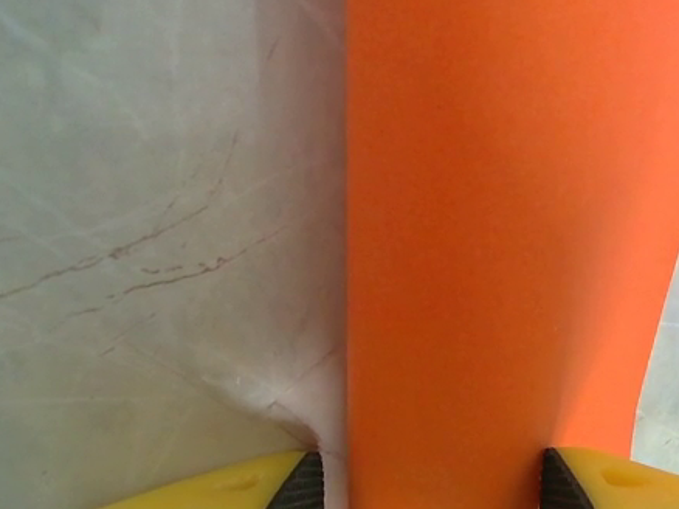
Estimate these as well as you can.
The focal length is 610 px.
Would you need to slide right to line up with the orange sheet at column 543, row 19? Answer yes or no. yes
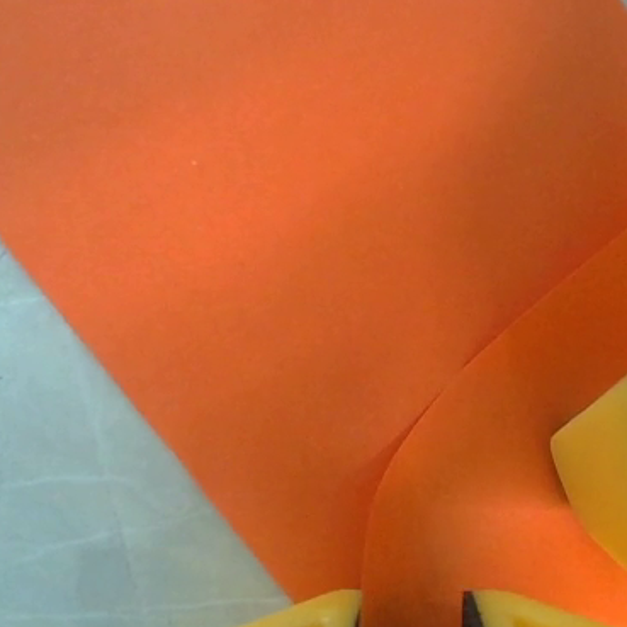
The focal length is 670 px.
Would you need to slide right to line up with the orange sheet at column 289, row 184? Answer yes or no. no
